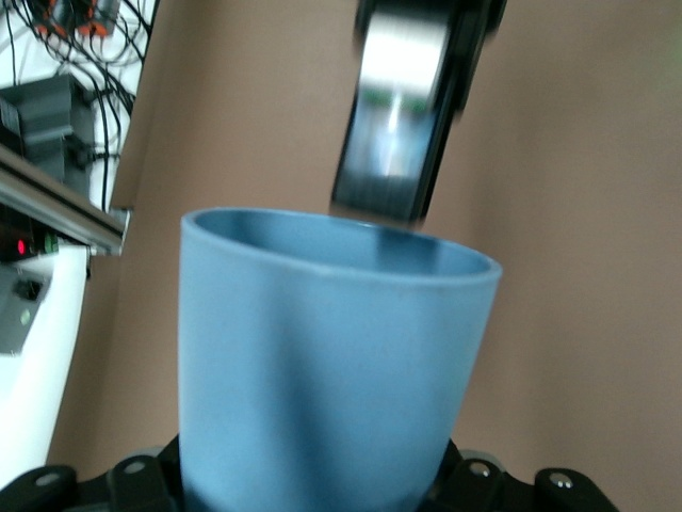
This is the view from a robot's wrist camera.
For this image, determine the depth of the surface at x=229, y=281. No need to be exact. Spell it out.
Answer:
seventy-nine millimetres
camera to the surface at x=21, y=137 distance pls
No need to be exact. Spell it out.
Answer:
six hundred sixty-eight millimetres
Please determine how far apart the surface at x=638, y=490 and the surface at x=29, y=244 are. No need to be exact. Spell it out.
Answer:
eight hundred ninety-two millimetres
